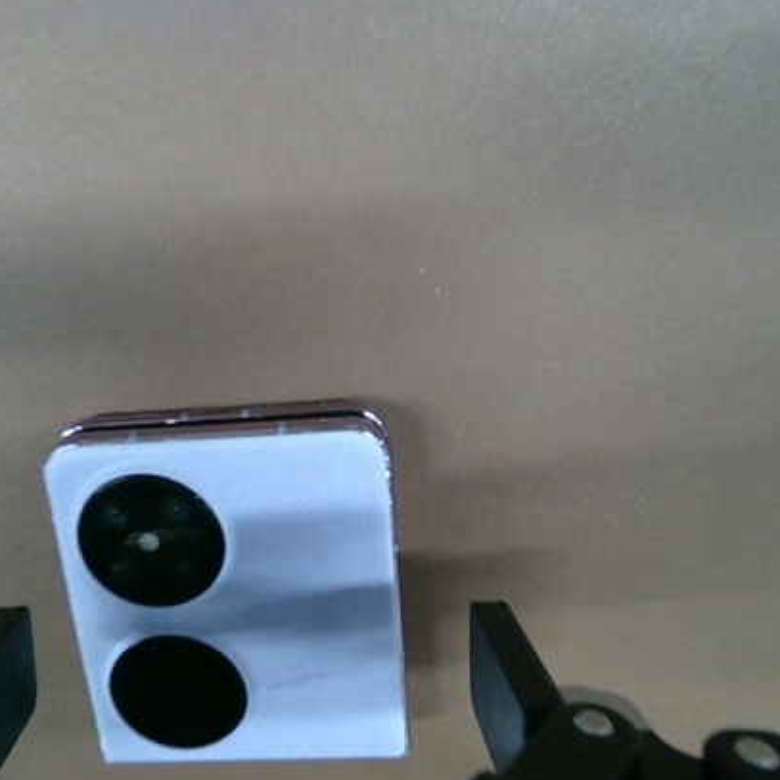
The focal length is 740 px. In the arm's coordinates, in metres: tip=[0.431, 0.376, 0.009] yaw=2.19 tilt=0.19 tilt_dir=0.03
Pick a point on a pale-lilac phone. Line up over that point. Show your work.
Pale-lilac phone: pixel (230, 604)
Spot straight below the gripper: (252, 618)
Gap right in the picture ≈ -0.003 m
Gap up in the picture ≈ 0.007 m
Picture right, in the arm's axes = (cos(yaw), sin(yaw)) = (cos(2.19), sin(2.19)) = (-0.580, 0.814)
Picture up, in the arm's axes = (-sin(yaw), cos(yaw)) = (-0.814, -0.580)
Move = gap right × picture right + gap up × picture up = -0.003 × (-0.580, 0.814) + 0.007 × (-0.814, -0.580) = (-0.004, -0.007) m
Goal = tip + move = (0.431, 0.376) + (-0.004, -0.007) = (0.427, 0.369) m
Length of the move = √((-0.004)² + (-0.007)²) = 0.008 m
Lined up to begin with (within 0.02 m)? 0.008 < 0.02, so yes
